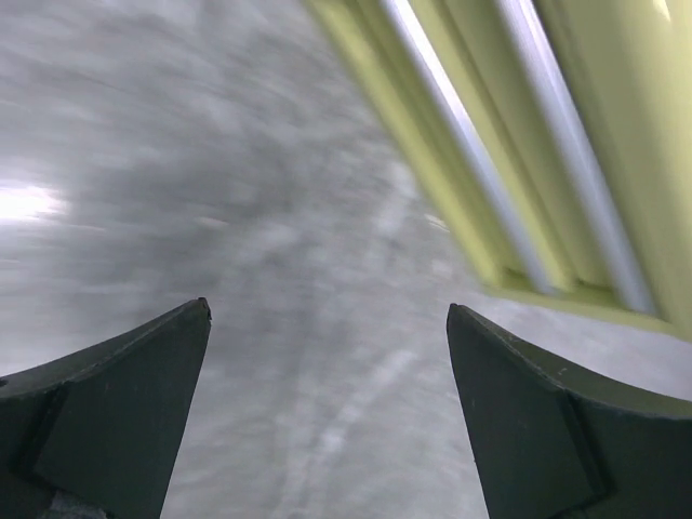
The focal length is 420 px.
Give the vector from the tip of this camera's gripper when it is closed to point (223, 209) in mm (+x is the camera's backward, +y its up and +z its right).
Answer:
(-108, 50, -68)

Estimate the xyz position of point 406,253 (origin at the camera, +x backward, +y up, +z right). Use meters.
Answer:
(-0.327, 0.007, 0.047)

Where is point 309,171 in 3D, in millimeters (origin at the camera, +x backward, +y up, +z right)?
(-281, 60, -23)

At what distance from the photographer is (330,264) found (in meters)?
0.296

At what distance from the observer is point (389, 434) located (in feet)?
1.111

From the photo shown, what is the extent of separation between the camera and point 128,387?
95 mm

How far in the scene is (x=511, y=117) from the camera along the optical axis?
0.778ft

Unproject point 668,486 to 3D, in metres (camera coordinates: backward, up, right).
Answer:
(-0.053, -0.028, 0.041)

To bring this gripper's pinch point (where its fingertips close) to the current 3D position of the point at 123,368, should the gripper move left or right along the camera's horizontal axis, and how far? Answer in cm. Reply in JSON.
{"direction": "left", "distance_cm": 4.3}

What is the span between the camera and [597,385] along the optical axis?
0.079 metres

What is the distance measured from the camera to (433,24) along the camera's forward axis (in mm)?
225

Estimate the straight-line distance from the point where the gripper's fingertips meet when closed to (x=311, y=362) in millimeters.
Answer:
159

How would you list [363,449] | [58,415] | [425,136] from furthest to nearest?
[363,449] → [425,136] → [58,415]

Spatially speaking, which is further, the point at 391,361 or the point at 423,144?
the point at 391,361

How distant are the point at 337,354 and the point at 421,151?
0.157m

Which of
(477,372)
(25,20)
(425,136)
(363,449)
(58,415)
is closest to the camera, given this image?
(58,415)

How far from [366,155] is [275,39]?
0.094 meters

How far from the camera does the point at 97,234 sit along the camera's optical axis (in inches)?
8.90

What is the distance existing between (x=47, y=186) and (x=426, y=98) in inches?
8.81

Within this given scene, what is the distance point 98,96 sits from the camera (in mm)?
220

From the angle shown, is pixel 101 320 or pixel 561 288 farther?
pixel 561 288

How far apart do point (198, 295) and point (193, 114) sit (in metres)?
0.106

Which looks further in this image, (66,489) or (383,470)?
(383,470)

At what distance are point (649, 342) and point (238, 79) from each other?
0.564 metres

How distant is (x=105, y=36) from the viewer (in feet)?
0.716

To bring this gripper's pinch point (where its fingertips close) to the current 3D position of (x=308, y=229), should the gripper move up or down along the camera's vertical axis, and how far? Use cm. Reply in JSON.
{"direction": "up", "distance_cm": 4.0}

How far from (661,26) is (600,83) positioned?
0.030 meters
